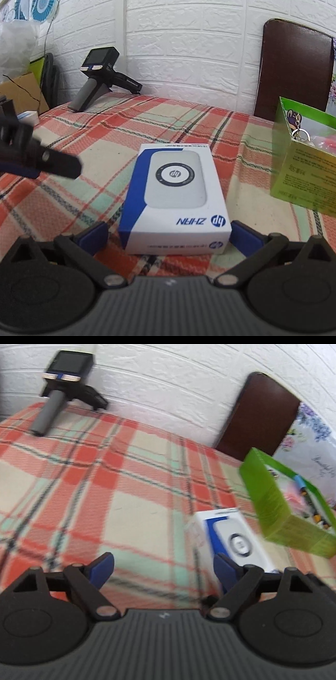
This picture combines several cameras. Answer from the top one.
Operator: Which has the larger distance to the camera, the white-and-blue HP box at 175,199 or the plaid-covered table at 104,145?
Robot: The plaid-covered table.
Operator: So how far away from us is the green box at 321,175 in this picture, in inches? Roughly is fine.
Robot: 5 in.
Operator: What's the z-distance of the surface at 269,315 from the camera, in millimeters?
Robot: 34 mm.
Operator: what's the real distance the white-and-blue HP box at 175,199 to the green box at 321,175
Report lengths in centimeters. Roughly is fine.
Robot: 14 cm.
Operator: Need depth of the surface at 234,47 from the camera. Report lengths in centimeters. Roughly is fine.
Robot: 36 cm.
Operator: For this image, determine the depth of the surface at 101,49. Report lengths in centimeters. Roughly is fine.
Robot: 40 cm.
